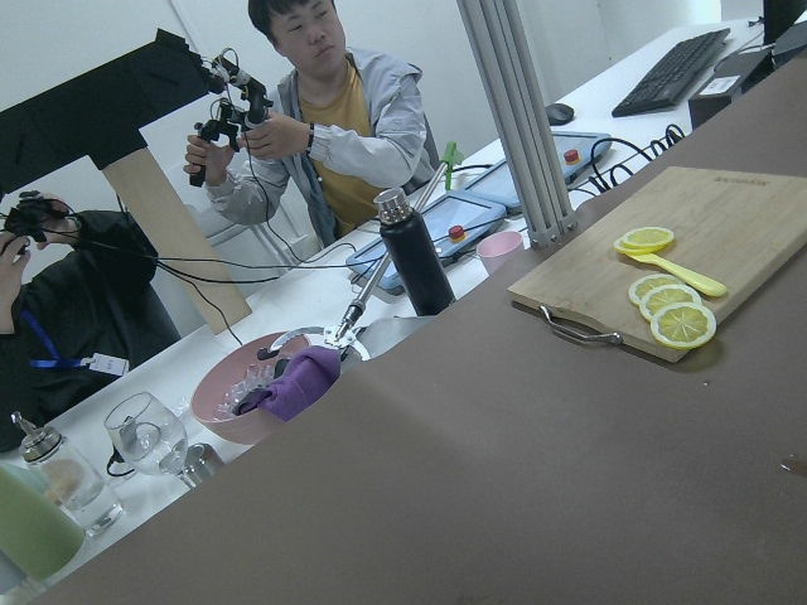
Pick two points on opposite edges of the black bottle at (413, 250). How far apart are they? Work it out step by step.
Physical size ≈ 6.8 cm
Opposite edges: (392, 261), (432, 242)
Size in the image = √((432 − 392)² + (261 − 242)²) = 44 px
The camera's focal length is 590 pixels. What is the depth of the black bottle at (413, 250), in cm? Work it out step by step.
Distance = focal length × physical size / size in the image = 590 × 6.8 / 44 = 91.2 cm
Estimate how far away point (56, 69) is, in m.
2.056
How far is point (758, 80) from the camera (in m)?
1.149
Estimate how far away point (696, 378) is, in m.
0.532
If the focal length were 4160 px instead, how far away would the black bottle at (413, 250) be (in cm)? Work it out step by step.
Distance = focal length × physical size / size in the image = 4160 × 6.8 / 44 = 642.9 cm
